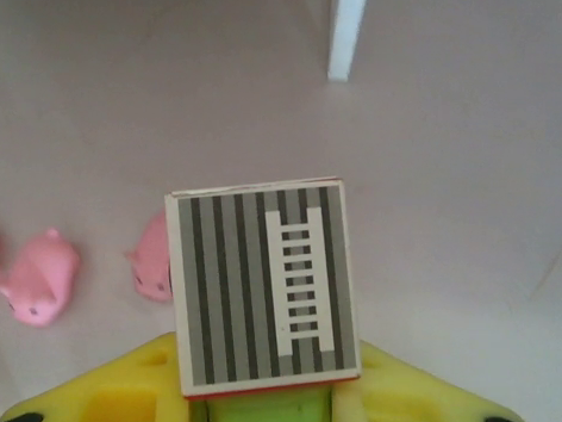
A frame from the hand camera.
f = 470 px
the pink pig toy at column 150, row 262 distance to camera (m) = 0.230
